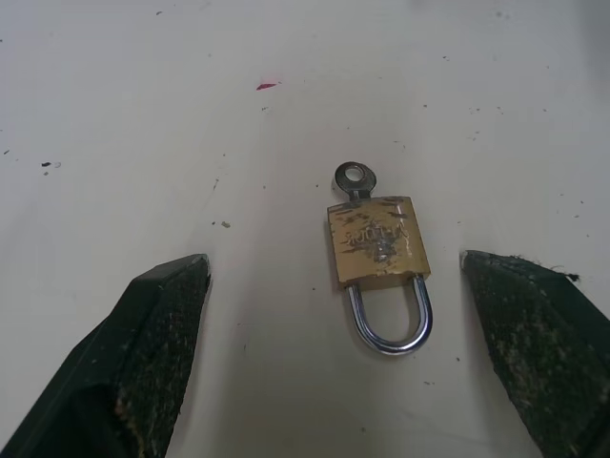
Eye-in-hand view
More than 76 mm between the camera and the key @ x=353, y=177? yep
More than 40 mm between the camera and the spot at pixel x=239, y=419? yep
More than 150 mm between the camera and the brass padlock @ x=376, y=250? nope
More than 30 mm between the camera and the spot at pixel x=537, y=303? yep
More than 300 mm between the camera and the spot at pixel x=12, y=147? nope
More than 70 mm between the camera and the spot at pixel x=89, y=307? yep
